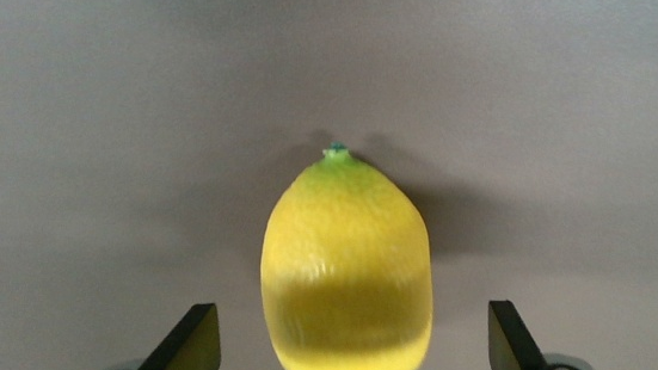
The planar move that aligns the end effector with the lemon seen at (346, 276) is 0.1 centimetres left and 1.9 centimetres up.
